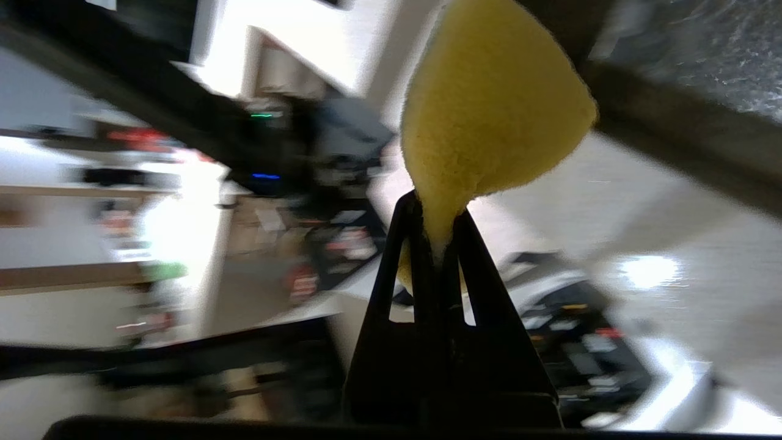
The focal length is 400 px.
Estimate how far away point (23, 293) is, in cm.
269.7
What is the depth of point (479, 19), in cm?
10.3
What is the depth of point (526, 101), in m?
0.107
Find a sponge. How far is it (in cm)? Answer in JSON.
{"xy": [501, 113], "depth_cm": 10.3}
